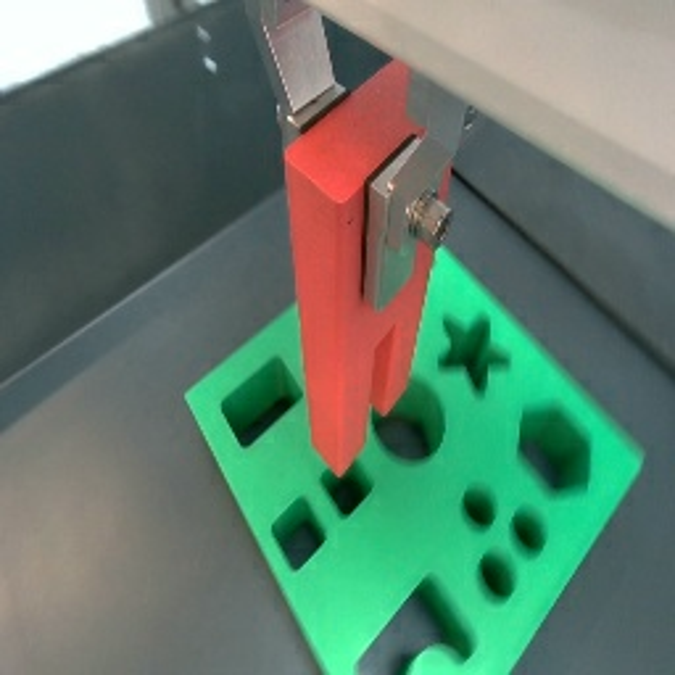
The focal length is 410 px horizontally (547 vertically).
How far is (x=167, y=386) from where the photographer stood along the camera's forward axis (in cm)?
35.7

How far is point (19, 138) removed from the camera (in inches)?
11.86

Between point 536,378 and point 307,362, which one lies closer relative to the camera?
point 307,362

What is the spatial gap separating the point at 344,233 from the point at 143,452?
276 millimetres

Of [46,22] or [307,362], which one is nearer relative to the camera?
[307,362]

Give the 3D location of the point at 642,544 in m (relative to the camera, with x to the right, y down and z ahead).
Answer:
(0.233, 0.116, 0.304)

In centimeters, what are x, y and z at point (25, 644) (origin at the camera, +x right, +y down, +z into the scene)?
(-20.3, 15.4, 27.2)

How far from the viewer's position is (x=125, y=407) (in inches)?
13.67

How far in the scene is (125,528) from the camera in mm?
305

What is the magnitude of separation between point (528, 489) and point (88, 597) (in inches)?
12.08

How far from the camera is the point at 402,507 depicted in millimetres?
265

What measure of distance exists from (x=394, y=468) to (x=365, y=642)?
0.265 feet

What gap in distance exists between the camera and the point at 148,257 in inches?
15.58

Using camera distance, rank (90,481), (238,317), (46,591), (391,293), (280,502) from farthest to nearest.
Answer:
(238,317)
(90,481)
(46,591)
(280,502)
(391,293)

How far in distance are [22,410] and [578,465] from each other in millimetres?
443

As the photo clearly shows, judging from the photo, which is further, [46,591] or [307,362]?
[46,591]

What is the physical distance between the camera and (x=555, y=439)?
314 millimetres

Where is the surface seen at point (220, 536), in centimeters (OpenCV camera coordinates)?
(-8.1, 11.1, 30.4)

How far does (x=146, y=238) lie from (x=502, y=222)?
0.37 m

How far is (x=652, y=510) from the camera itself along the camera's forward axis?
0.32 m

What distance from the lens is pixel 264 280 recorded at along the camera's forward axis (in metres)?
0.41

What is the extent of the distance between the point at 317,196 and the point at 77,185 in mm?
305

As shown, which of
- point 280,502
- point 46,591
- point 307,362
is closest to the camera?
point 307,362
